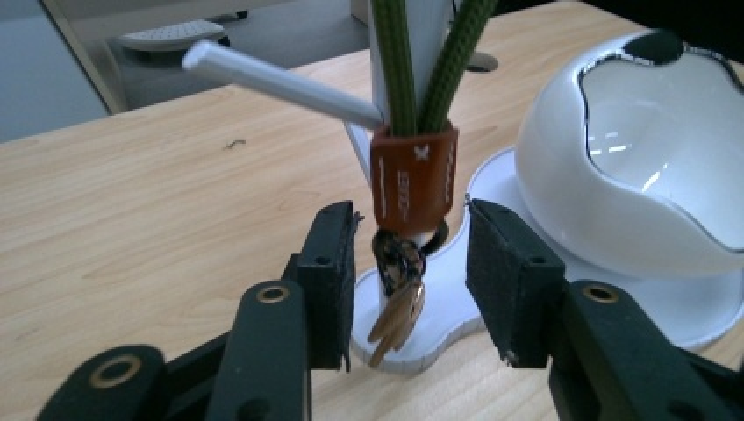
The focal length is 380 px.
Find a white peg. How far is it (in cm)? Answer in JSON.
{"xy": [283, 83], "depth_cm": 9.4}
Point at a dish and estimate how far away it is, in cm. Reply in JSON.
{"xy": [651, 158], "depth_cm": 24.1}
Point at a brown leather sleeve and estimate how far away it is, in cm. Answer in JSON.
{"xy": [413, 181], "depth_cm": 11.0}
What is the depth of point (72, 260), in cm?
24.1
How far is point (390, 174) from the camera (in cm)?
11.0
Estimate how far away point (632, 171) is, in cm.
24.5
